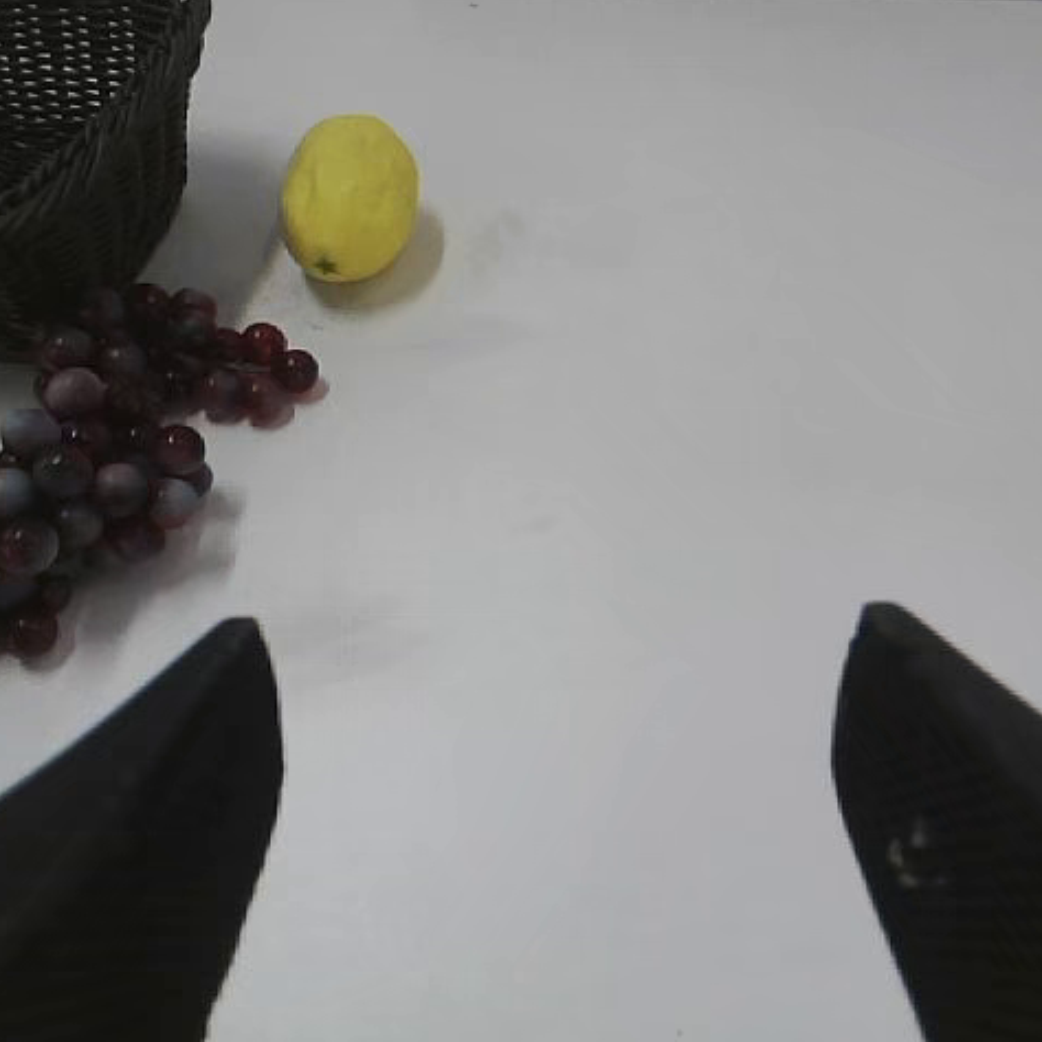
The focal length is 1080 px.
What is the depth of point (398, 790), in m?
0.36
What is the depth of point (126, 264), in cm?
47.5
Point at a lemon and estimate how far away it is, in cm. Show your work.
Pixel: (352, 196)
Edge pixels: (351, 115), (351, 282)
Size in the image = 282 - 115 = 167 px
Actual size ≈ 7.5 cm
Distance from the camera = focal length · actual size / size in the image = 1080 · 7.5 / 167 = 48.5 cm
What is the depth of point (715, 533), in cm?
41.6
